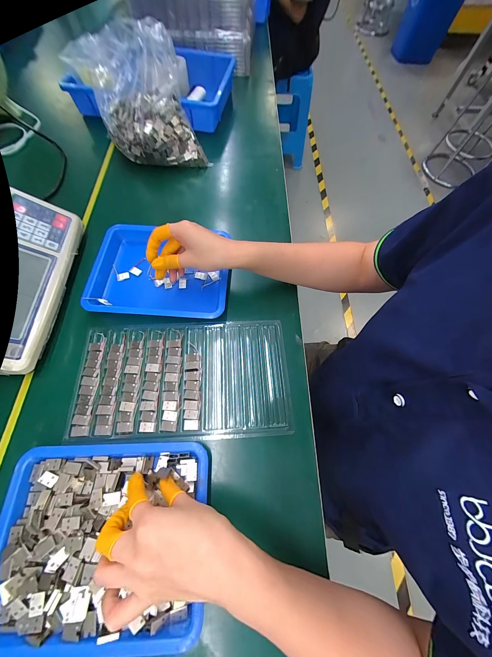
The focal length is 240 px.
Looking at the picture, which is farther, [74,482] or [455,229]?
[74,482]

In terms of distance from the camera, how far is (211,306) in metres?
0.373

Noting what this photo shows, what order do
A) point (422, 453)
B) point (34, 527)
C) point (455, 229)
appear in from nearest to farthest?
point (422, 453), point (455, 229), point (34, 527)

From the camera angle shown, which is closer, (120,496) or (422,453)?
(422,453)

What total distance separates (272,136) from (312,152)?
5.097 feet

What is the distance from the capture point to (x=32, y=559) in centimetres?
24.3

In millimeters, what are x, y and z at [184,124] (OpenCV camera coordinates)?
(-123, -410, 479)

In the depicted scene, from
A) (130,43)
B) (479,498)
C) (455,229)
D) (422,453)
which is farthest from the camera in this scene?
(130,43)

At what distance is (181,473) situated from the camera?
0.950 feet

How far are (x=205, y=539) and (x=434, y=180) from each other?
91.39 inches

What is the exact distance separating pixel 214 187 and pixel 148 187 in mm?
155

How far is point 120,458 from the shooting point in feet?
0.947

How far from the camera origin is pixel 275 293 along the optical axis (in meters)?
0.419

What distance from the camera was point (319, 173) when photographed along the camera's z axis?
5.537 feet

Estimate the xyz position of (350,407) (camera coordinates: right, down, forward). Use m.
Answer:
(0.118, 0.089, 0.270)

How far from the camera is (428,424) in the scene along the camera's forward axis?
0.176 metres

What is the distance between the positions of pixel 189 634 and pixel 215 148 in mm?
843

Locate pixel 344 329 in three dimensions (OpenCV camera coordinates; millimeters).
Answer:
(498, 5, 1210)

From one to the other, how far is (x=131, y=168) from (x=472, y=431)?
26.56 inches

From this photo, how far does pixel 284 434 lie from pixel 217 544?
0.144 metres

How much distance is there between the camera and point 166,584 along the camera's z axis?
19.5cm

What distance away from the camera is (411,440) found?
7.30 inches

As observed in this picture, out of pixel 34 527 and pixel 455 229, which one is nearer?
pixel 455 229
